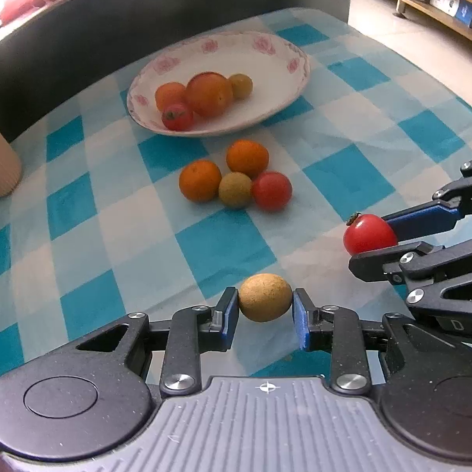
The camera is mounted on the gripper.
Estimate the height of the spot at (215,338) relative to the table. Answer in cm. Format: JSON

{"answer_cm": 7.8}

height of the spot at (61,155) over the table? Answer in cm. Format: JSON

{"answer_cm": 0.0}

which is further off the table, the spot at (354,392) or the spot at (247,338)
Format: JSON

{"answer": "spot at (354,392)"}

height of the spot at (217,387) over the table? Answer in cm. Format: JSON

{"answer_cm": 12.0}

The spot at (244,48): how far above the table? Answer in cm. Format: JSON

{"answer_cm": 1.6}

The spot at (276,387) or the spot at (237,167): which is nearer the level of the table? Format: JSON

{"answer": "spot at (237,167)"}

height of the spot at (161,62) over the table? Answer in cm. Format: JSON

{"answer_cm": 2.5}

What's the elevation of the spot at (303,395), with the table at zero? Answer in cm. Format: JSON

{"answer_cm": 12.1}

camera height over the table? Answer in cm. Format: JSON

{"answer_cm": 18.8}

